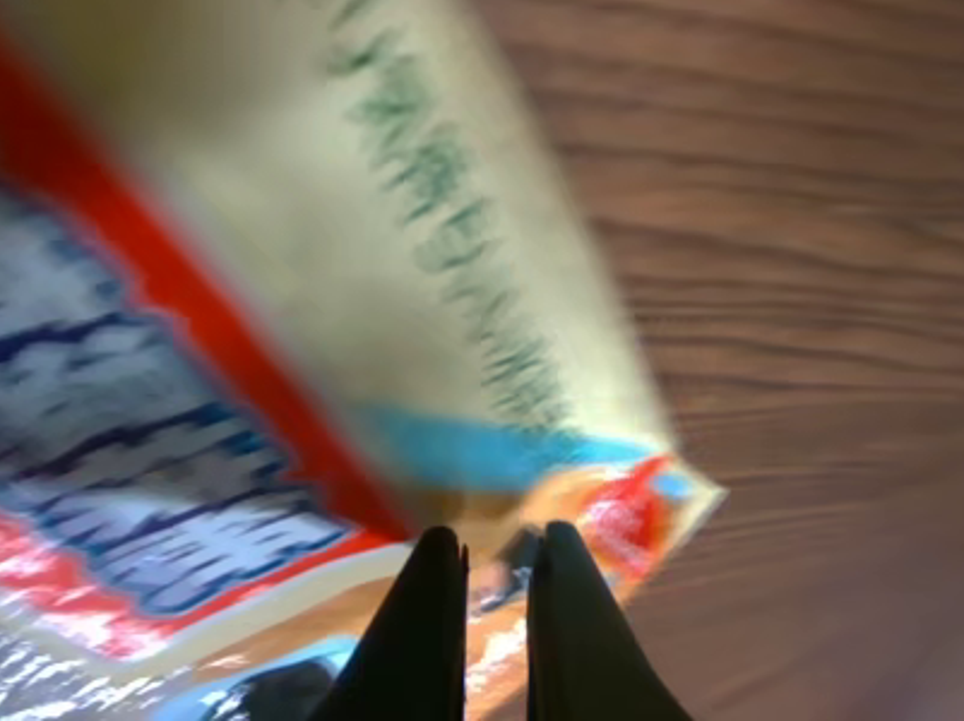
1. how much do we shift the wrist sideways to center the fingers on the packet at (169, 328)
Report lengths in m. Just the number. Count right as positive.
-0.042
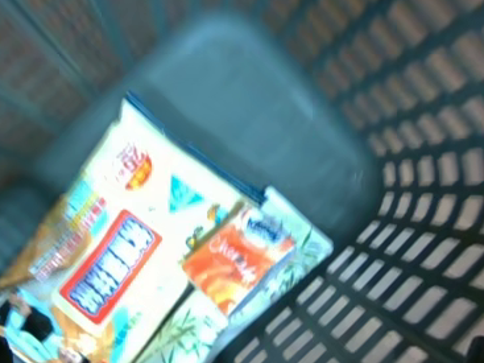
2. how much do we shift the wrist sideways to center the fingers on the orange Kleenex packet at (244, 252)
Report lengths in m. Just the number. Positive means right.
0.011
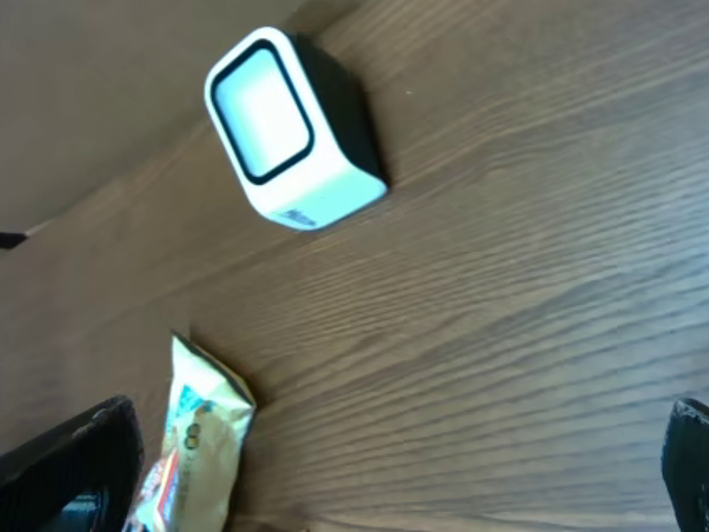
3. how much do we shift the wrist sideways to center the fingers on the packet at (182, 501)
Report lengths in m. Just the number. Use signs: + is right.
-0.171
